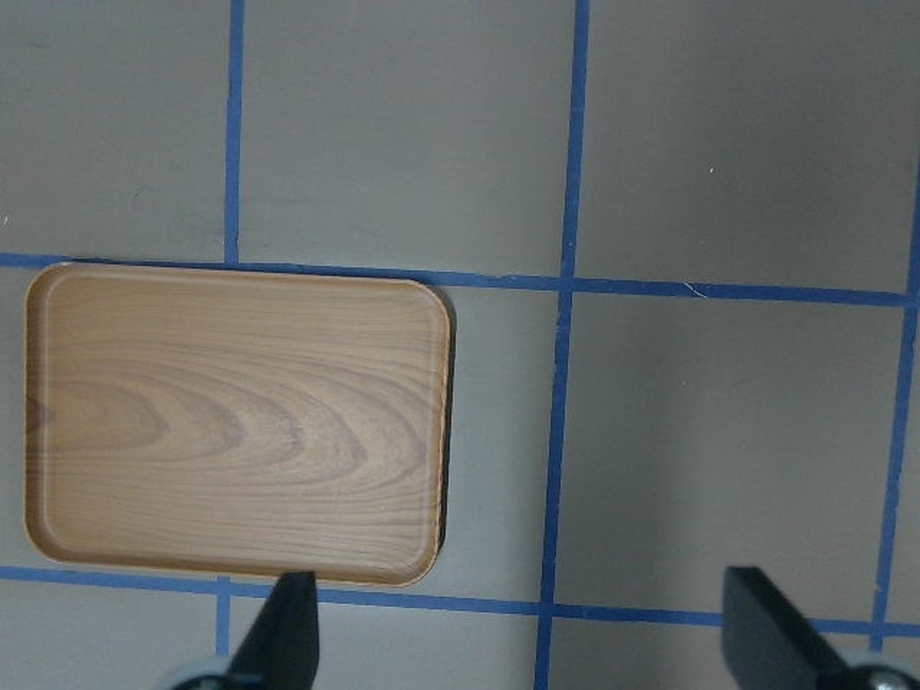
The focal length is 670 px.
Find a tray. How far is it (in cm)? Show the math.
Location: (227, 420)
Opposite edges: (26, 412), (444, 435)
Apparent span = √((444 - 26)² + (435 - 412)²) = 419 px
Physical span ≈ 31.4 cm
Distance = focal length × physical span / apparent span = 670 × 31.4 / 419 = 50.2 cm
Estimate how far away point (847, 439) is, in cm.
48.0
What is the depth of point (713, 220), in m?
0.474
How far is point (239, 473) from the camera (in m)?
0.498
